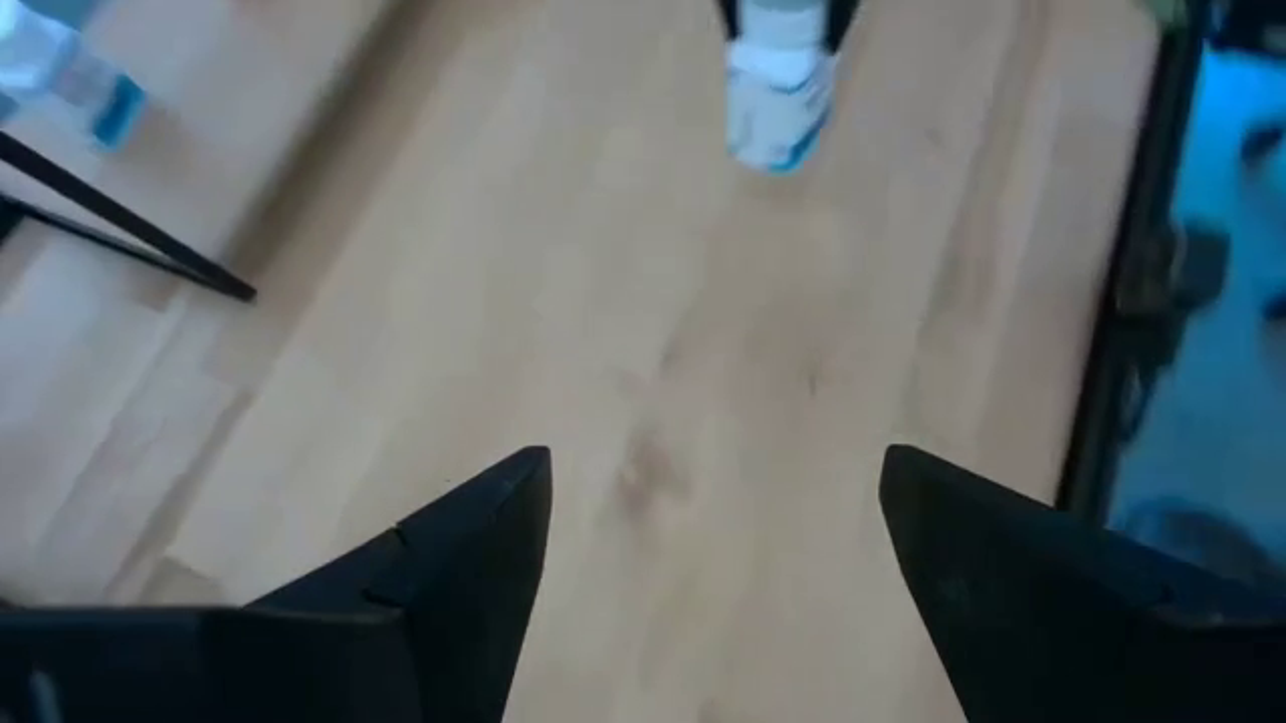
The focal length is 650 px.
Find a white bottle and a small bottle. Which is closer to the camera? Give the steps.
White bottle: pixel (778, 59), depth: about 26.7 cm
Small bottle: pixel (51, 67), depth: about 37.5 cm
Compare the depths: 26.7 < 37.5
Closer: white bottle
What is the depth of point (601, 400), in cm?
40.4
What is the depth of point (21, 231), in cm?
46.5
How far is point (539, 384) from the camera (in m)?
0.410
